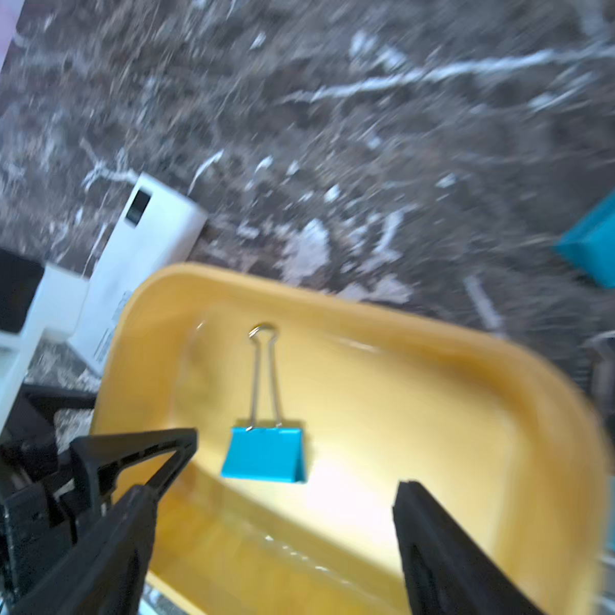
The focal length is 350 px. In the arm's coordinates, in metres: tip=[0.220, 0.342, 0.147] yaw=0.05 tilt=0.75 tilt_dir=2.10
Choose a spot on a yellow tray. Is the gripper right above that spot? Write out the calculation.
Yellow tray: pixel (412, 398)
Where the gripper would land: (357, 436)
Error right in the picture ≈ 0.034 m
Error up in the picture ≈ 0.022 m
Picture right, in the arm's axes = (cos(yaw), sin(yaw)) = (cos(0.05), sin(0.05)) = (0.999, 0.050)
Picture up, in the arm's axes = (-sin(yaw), cos(yaw)) = (-0.050, 0.999)
Move = error right × picture right + error up × picture up = 0.034 × (0.999, 0.050) + 0.022 × (-0.050, 0.999) = (0.033, 0.024) m
New position = tip + move = (0.220, 0.342) + (0.033, 0.024) = (0.253, 0.366) m
Distance to move = √(0.033² + 0.024²) = 0.041 m
Lined up (within 0.02 m)? 0.041 ≥ 0.02, so no
